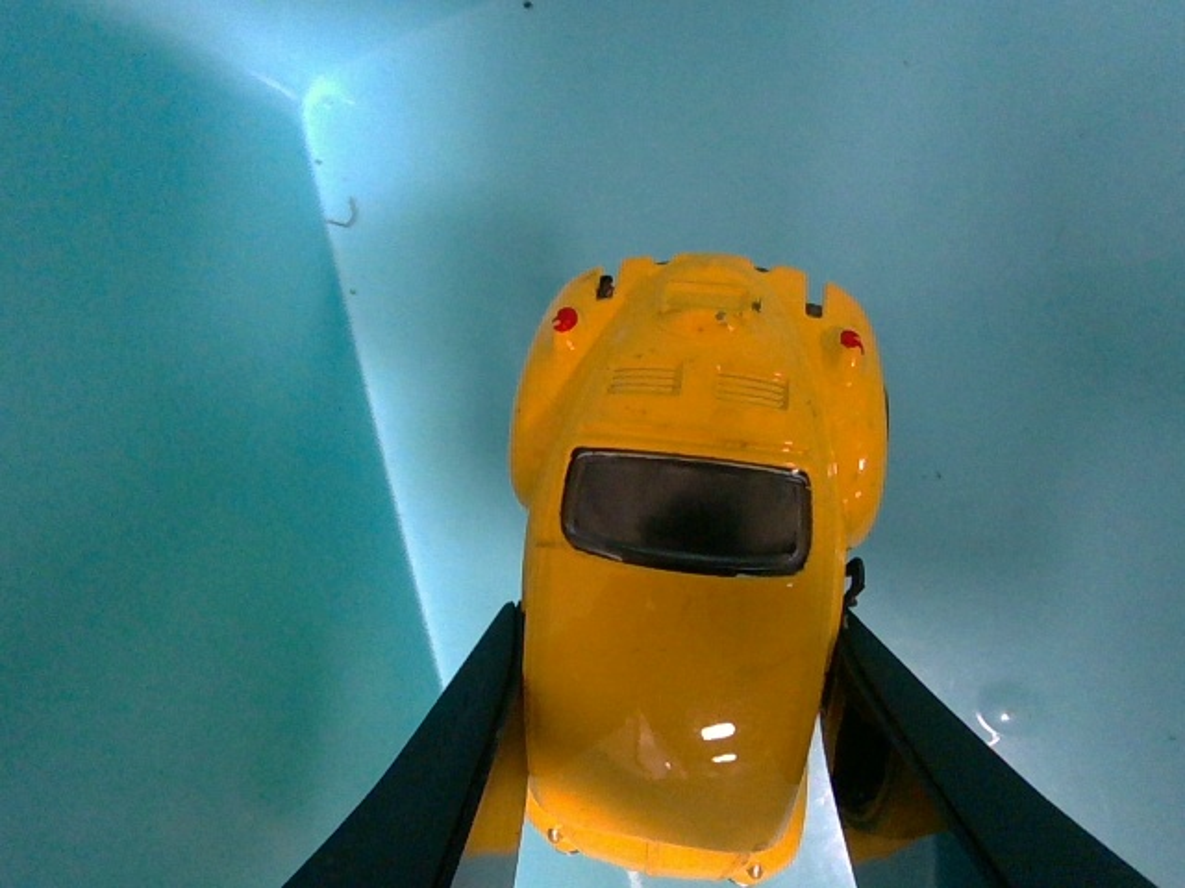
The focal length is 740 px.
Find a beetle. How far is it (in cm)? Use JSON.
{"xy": [682, 554], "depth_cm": 7.8}
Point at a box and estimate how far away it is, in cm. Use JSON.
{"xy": [1037, 280], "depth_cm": 12.2}
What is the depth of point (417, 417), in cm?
15.4
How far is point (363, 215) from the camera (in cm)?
15.4
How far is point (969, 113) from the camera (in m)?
0.123
